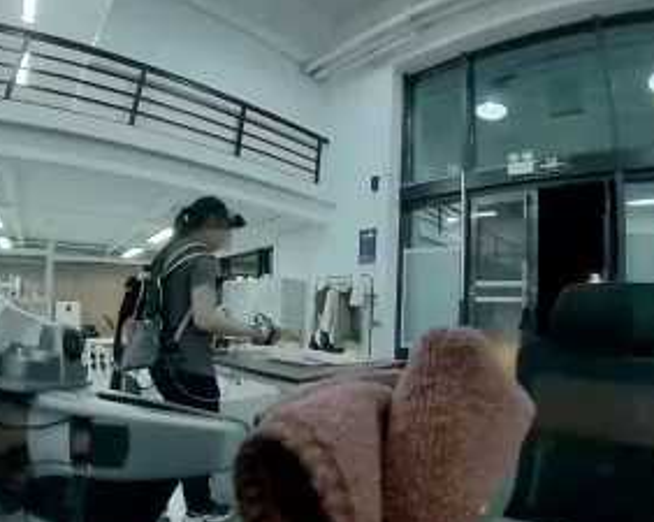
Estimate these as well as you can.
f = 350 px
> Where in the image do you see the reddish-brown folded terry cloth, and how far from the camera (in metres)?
column 388, row 499, 0.07 m
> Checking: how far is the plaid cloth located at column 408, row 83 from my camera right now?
No plaid cloth in this image
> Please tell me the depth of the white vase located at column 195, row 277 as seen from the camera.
No white vase in this image
